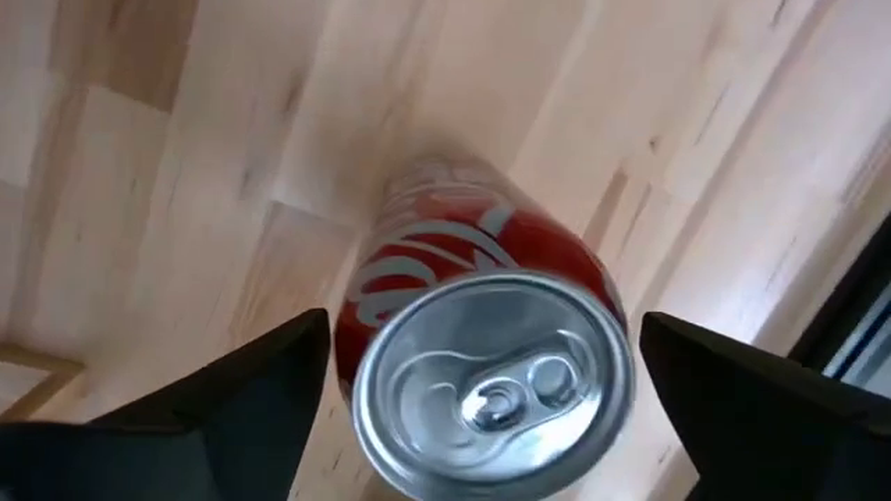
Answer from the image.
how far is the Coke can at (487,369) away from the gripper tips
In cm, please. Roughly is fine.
2 cm
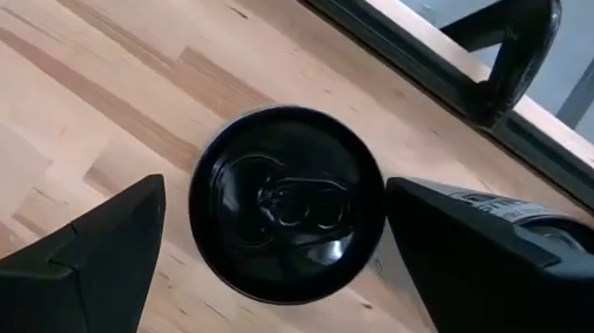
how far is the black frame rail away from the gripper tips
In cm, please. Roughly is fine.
19 cm
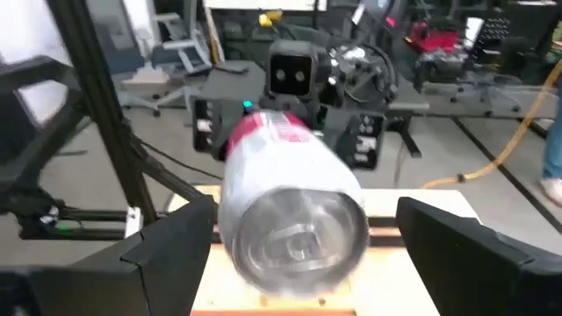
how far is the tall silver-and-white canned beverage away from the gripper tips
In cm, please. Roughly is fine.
1 cm
